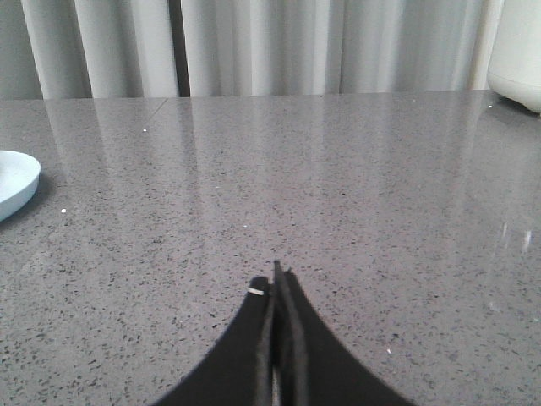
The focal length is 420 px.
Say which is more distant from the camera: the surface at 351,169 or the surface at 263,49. the surface at 263,49
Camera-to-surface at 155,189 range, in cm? approx. 39.0cm
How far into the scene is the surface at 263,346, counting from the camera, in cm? approx. 7.8cm
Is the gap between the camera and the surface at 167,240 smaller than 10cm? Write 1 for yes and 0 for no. 0
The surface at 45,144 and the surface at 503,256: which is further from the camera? the surface at 45,144
